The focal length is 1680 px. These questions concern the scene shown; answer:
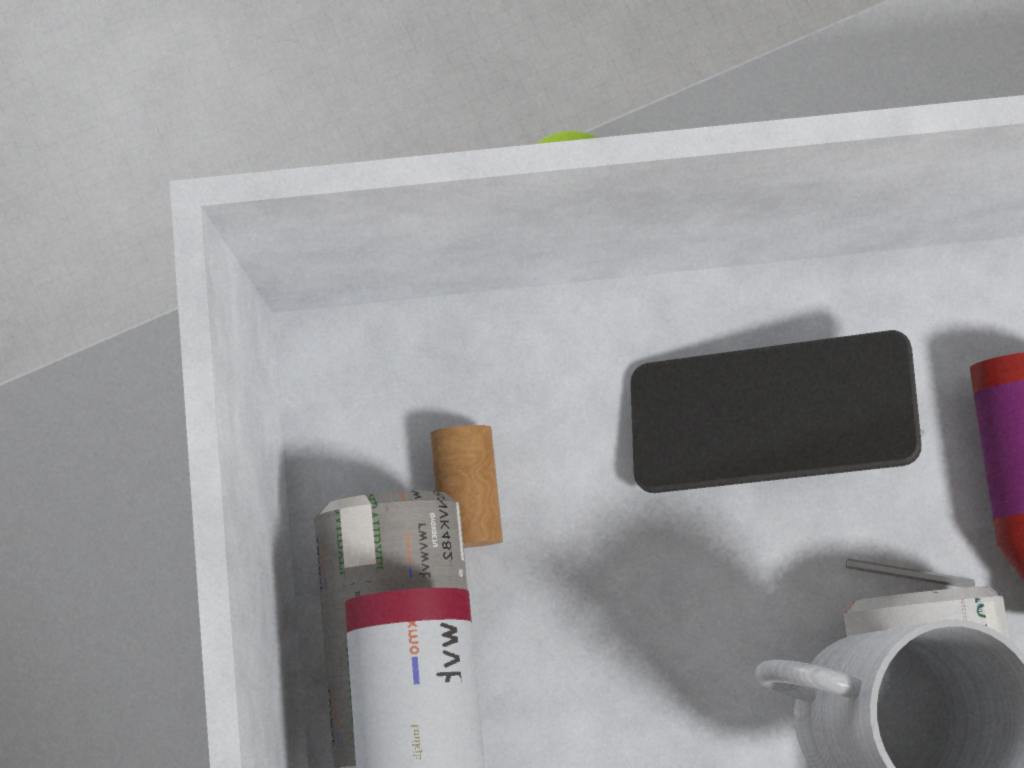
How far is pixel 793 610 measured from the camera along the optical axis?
3.035 ft

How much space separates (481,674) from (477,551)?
0.067m

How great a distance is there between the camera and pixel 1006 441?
894 mm

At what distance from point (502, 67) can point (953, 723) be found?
1093 millimetres

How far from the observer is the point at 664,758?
0.911m

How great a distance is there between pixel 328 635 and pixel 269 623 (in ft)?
0.138

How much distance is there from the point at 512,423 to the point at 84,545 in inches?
9.77

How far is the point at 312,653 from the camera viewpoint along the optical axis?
92.2cm

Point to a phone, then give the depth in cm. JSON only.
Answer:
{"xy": [775, 413], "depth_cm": 90.5}

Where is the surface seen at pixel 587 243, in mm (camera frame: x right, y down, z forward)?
(39, -73, 876)

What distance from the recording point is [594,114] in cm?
176.1

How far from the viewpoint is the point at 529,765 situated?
91.1 centimetres

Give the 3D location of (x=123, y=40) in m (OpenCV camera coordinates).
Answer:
(-0.411, -0.364, 1.778)

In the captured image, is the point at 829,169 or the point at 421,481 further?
the point at 421,481

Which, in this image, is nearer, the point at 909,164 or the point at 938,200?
the point at 909,164

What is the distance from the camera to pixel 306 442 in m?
0.943

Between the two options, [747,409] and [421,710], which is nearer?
[421,710]

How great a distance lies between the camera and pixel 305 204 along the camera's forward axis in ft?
2.482
